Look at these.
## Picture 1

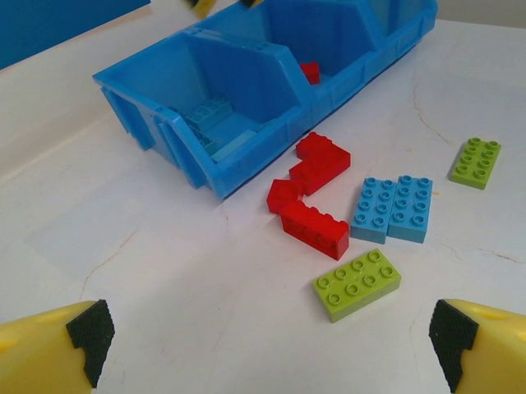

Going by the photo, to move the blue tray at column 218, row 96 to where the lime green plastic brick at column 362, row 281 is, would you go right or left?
right
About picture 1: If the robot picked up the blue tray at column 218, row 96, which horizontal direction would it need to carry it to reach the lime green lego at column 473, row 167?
right
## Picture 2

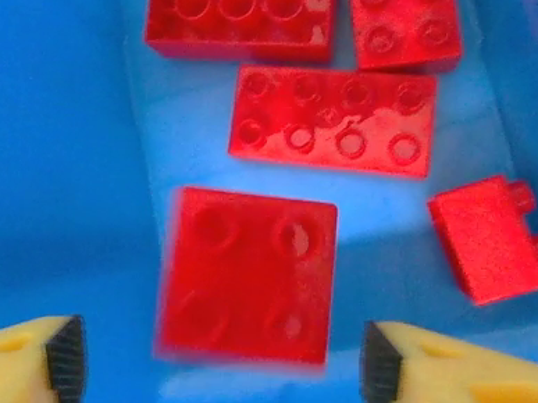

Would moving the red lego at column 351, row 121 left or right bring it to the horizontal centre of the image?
left
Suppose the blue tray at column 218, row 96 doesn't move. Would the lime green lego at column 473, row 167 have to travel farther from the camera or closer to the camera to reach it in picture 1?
farther
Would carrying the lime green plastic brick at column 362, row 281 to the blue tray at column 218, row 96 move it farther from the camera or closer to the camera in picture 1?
farther
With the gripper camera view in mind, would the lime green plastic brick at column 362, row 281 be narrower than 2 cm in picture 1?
no
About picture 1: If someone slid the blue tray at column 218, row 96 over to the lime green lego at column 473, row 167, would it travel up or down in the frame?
down
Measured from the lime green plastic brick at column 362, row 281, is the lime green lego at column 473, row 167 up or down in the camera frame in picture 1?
up
